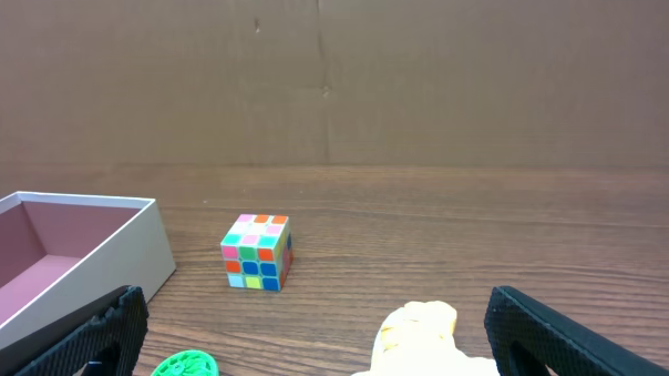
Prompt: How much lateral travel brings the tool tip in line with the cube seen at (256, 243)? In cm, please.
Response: left: 5.5

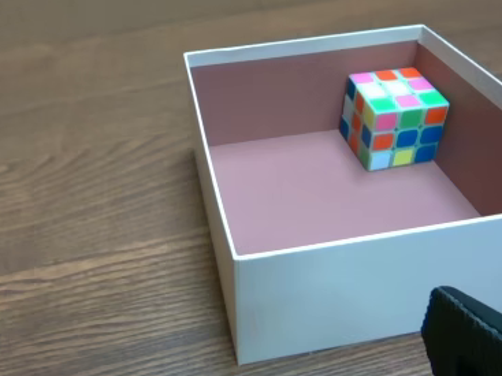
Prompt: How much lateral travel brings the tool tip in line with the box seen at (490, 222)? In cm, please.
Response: right: 12.1

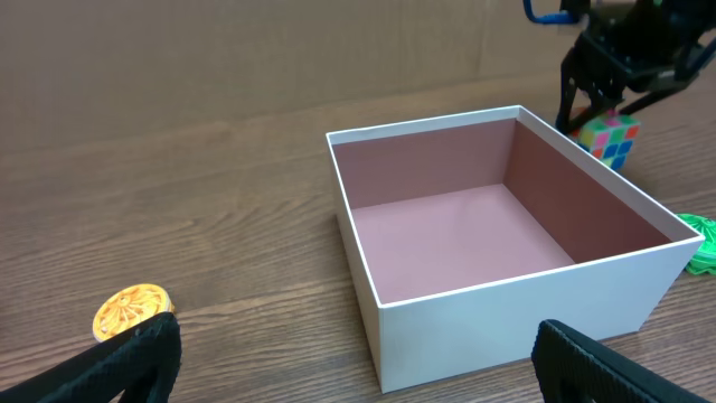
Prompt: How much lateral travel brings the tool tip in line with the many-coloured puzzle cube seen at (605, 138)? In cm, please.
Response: right: 25.1

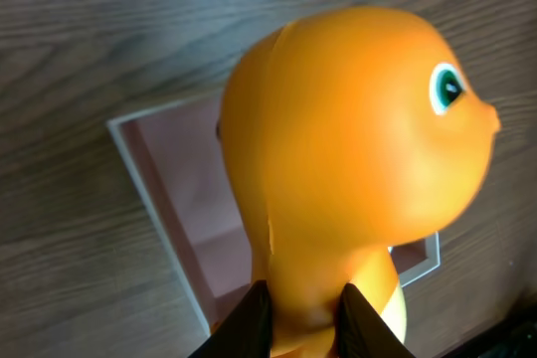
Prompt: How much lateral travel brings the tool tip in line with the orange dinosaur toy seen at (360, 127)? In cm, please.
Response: right: 1.3

